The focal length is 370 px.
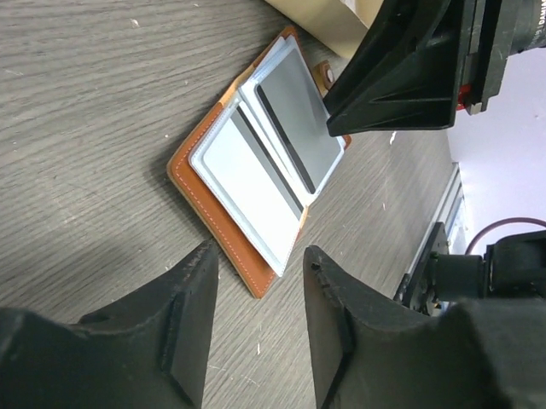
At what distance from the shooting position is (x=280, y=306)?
0.792ft

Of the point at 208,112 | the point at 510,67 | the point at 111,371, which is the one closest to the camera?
the point at 111,371

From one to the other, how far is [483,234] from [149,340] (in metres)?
0.819

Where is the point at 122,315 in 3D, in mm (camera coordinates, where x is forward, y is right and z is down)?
(74, -31, 23)

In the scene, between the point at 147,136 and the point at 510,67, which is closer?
the point at 147,136

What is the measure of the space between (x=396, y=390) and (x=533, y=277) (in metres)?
0.429

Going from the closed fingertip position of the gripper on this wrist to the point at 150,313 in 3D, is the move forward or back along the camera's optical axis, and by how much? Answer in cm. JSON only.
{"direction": "back", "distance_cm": 7.3}

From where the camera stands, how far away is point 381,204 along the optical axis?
0.394 m

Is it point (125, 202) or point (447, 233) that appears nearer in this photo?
point (125, 202)

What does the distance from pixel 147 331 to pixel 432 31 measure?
20.2 cm

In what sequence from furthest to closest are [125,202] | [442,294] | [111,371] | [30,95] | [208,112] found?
[442,294], [208,112], [125,202], [30,95], [111,371]

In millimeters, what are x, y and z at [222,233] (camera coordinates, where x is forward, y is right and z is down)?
(187, -26, 15)

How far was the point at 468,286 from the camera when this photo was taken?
0.448m

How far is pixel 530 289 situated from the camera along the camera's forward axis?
0.395 metres

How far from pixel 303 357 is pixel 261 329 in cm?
5.5

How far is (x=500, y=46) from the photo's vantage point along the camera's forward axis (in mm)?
196

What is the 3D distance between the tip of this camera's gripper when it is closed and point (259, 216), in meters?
0.062

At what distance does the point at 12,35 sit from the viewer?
0.417 ft

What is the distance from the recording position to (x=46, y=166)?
0.133 meters

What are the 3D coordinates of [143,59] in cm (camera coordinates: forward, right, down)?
(16.9, -6.0, -6.7)

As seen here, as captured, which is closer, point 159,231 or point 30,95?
point 30,95

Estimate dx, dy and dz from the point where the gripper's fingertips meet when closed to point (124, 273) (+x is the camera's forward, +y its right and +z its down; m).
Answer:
(0.006, -0.058, 0.011)

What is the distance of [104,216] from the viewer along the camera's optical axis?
0.150 metres

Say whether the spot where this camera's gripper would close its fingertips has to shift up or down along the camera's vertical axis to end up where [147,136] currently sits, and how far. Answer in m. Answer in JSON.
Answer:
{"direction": "up", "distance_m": 0.050}

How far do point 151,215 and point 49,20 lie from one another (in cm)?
8.6

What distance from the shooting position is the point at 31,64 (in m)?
0.131

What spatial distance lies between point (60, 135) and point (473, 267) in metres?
0.464
